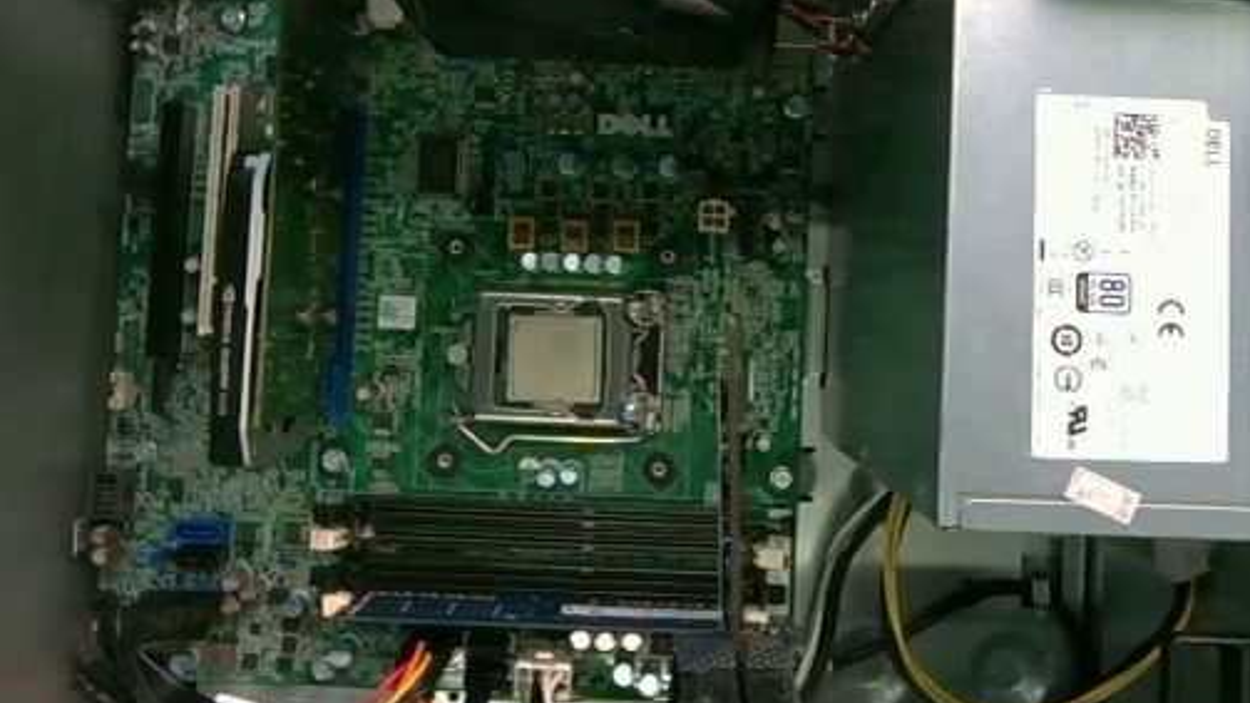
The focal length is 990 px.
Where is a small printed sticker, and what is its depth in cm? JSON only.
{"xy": [1102, 495], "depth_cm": 20.8}
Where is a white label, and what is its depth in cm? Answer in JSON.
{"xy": [1134, 172], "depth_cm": 21.2}
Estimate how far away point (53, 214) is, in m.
0.32
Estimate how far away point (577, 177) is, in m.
0.35
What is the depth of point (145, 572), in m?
0.34
